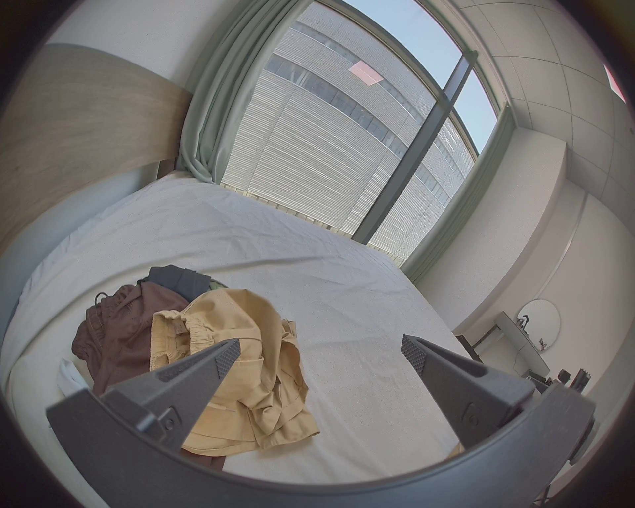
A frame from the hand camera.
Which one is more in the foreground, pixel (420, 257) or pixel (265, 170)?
pixel (265, 170)
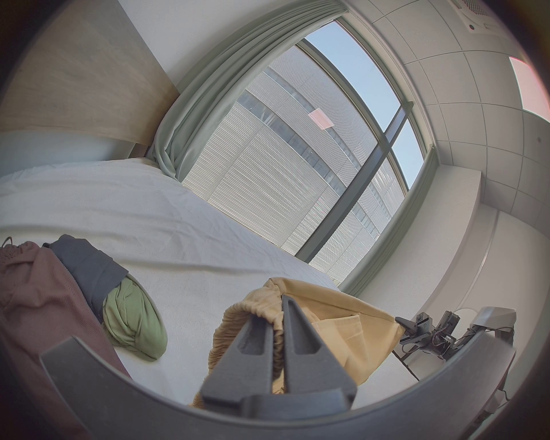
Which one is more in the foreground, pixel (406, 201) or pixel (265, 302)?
pixel (265, 302)
